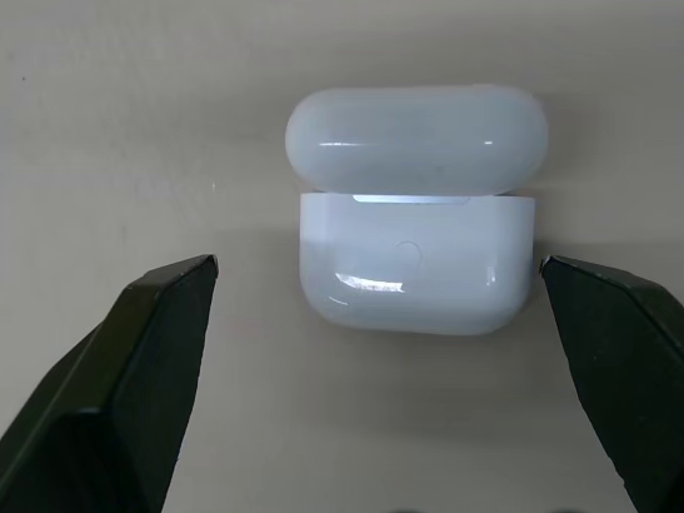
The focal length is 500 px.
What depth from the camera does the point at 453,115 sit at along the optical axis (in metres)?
0.085

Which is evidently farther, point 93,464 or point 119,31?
point 119,31

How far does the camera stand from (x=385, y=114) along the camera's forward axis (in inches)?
3.43

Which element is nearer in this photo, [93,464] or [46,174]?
[93,464]

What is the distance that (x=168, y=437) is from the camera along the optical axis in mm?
71

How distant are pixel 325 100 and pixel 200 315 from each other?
4.6cm

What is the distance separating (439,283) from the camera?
0.096 m

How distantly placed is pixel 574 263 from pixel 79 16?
139mm

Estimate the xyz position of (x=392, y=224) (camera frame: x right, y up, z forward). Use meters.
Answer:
(0.010, 0.006, 0.098)

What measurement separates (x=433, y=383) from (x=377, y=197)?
0.044 m

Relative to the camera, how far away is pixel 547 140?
3.53 inches

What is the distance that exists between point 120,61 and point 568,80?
112 mm

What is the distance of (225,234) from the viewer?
12.4cm

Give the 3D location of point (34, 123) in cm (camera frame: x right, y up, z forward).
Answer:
(-8.7, 3.8, 13.5)

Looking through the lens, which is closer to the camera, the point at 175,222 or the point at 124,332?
the point at 124,332

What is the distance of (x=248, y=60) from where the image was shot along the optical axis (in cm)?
12.2

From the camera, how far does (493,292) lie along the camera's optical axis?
0.095 metres
